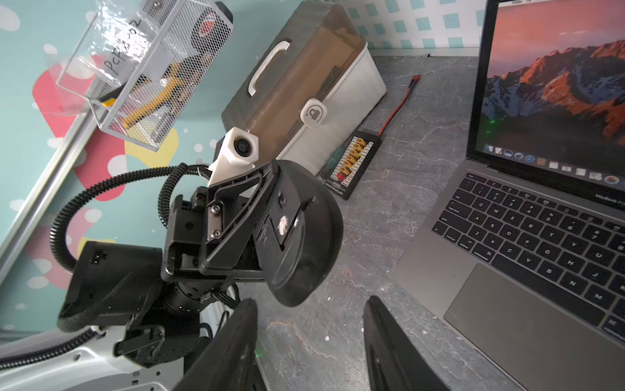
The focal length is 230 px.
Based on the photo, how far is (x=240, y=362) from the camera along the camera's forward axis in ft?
0.26

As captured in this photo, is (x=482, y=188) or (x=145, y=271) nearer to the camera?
(x=145, y=271)

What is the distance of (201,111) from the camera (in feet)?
1.77

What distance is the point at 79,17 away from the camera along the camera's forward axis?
37.7 centimetres

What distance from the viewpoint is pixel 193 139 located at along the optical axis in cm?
55.5

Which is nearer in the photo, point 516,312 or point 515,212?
point 516,312

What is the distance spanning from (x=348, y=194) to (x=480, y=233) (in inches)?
9.28

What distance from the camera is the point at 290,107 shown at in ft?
1.45

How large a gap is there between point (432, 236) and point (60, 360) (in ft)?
1.52

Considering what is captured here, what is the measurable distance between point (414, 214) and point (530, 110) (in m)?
0.20

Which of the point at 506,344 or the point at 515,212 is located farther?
the point at 515,212

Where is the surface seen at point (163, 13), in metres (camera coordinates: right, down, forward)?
(-0.256, -0.292, 0.378)

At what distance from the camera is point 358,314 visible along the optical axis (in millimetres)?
397

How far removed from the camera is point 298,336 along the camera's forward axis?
45.2 centimetres

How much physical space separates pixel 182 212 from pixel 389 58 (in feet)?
1.94

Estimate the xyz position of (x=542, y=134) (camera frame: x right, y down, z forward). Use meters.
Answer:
(0.277, -0.068, 0.276)

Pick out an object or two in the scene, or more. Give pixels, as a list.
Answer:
- mouse (306, 236)

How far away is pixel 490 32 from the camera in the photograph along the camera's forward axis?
25.5 centimetres
